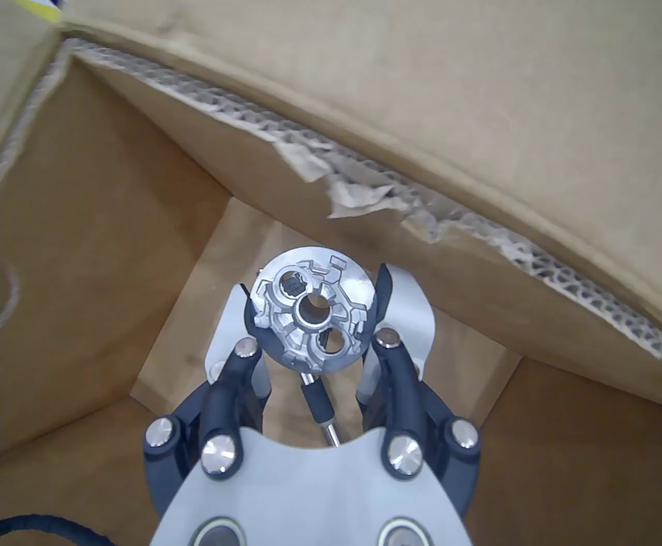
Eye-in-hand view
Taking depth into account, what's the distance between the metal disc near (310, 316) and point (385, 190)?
0.060 metres
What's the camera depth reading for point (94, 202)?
0.126 metres
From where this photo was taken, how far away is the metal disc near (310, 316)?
0.106 metres
